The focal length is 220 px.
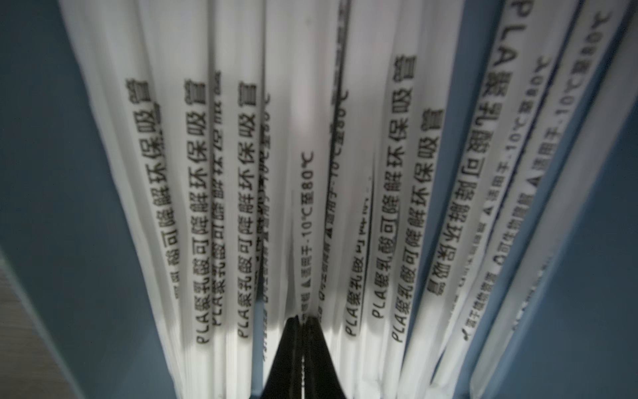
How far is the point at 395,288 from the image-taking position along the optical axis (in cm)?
9.0

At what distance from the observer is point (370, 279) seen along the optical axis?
0.089m

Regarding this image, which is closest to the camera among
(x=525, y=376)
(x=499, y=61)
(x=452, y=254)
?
(x=499, y=61)

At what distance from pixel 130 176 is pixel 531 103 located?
12.1 cm

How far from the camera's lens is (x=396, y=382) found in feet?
0.347

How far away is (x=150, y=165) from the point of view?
0.068 meters

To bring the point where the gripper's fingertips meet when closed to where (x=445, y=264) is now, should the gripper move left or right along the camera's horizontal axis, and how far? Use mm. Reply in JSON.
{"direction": "right", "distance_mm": 51}

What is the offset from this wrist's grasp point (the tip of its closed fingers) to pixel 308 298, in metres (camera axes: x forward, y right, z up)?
(-0.006, -0.001, 0.014)

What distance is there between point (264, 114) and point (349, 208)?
39 mm

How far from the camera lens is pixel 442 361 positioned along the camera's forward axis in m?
0.103

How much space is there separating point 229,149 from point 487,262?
4.00 inches

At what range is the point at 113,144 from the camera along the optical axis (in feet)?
0.211

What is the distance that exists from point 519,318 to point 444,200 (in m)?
0.070

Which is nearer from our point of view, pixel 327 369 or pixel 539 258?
pixel 327 369

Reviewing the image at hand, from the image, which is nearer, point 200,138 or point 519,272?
point 200,138

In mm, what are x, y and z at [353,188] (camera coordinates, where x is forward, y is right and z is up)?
(74, 14, 4)

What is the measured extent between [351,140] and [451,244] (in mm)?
53

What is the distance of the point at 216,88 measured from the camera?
6.3cm

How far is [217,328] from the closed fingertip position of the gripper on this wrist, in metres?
0.041

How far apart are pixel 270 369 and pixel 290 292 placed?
0.028m

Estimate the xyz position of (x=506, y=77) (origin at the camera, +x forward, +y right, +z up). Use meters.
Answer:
(0.062, 0.055, 0.032)

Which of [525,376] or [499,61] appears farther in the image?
[525,376]

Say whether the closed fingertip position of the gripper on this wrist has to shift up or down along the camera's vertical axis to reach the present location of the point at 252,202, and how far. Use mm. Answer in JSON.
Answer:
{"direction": "up", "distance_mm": 50}

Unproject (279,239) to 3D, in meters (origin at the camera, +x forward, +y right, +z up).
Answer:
(0.081, -0.011, -0.013)

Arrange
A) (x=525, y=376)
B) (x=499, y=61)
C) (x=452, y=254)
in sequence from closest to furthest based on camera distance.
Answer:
1. (x=499, y=61)
2. (x=452, y=254)
3. (x=525, y=376)

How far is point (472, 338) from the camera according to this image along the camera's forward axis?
0.336 feet

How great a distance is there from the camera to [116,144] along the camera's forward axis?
6.4 cm
